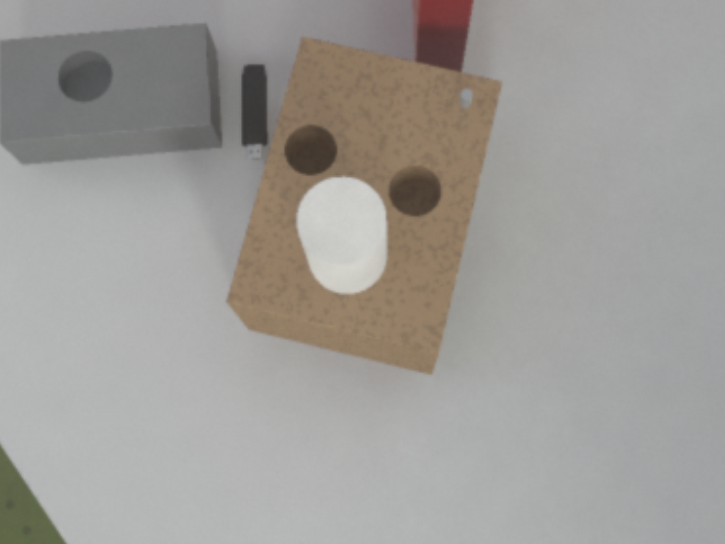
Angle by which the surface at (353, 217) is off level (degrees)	0 deg
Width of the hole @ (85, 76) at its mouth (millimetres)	25 millimetres
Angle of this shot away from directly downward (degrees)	12 deg
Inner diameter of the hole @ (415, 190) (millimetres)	22 millimetres
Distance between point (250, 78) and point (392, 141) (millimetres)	112 millimetres
